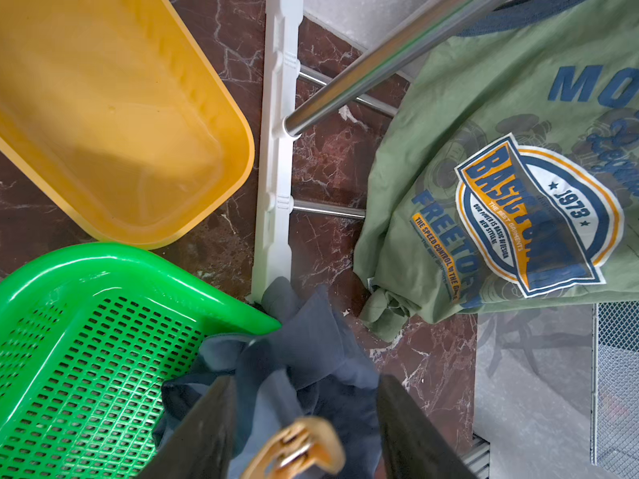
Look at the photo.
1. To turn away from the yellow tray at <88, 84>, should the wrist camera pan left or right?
right
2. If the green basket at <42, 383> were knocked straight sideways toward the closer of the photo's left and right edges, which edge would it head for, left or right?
left
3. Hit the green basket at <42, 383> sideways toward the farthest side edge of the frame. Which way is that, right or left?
right
